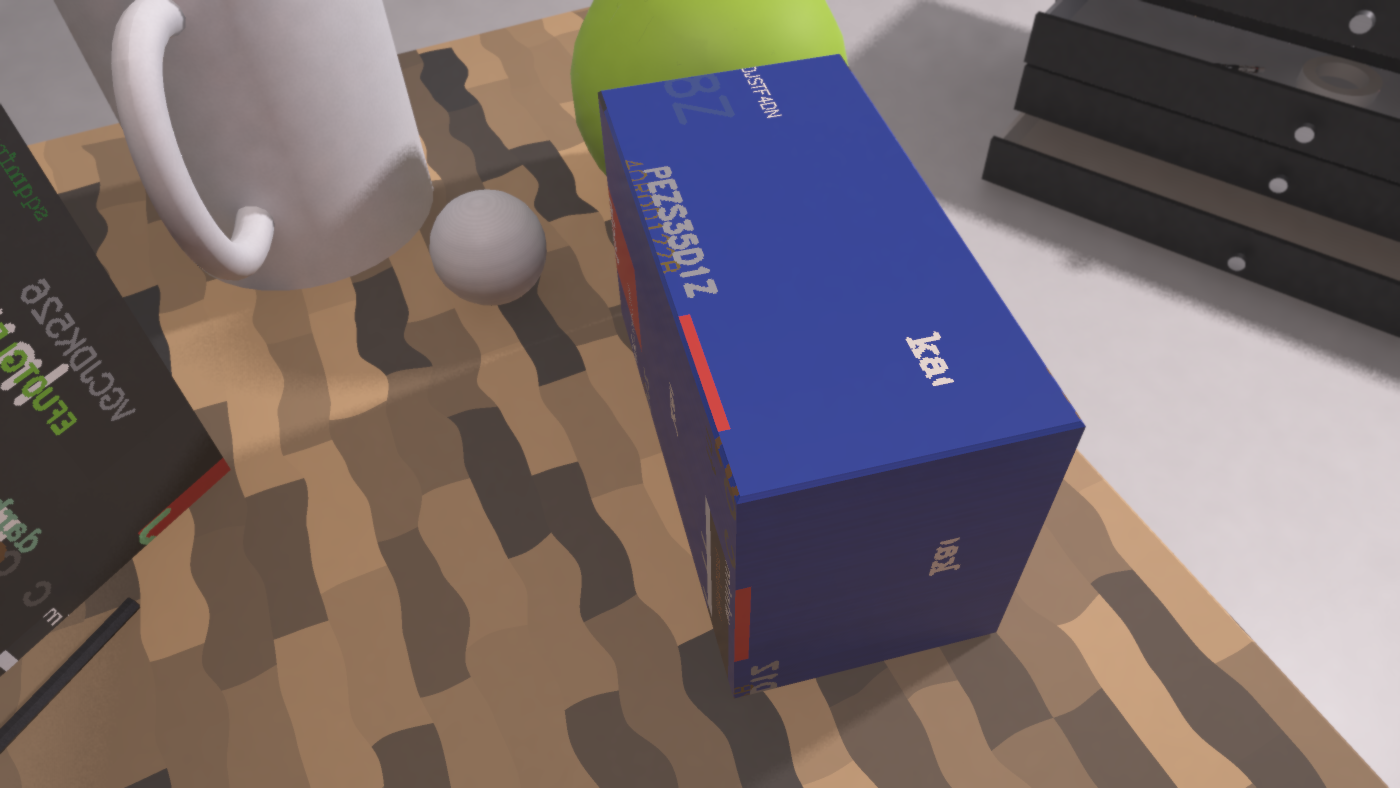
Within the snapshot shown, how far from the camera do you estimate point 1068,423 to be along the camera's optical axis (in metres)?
0.16

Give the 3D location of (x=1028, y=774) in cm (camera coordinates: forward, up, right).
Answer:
(20.0, -7.7, 6.6)

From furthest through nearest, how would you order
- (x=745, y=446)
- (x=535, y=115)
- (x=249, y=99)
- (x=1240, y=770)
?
(x=535, y=115)
(x=249, y=99)
(x=1240, y=770)
(x=745, y=446)

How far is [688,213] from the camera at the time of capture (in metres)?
0.20

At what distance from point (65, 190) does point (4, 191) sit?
179mm

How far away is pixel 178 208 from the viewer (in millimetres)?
229

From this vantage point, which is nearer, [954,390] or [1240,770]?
[954,390]

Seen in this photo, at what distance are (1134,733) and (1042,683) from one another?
0.02 meters

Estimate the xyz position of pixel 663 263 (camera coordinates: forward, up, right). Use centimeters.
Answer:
(19.2, 2.5, -0.7)

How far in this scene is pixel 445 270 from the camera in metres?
0.27

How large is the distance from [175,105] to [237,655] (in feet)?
0.45

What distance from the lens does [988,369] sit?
17.2 centimetres

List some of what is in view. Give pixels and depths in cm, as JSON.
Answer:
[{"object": "mug", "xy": [264, 130], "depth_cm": 25.8}, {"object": "ball", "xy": [488, 247], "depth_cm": 26.8}]

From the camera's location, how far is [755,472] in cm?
15.9

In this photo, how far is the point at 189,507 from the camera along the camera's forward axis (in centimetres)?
24.6

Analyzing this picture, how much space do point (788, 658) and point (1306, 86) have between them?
1700 millimetres

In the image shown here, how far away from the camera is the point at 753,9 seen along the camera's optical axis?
10.25 inches

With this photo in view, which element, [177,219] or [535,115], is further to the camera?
[535,115]
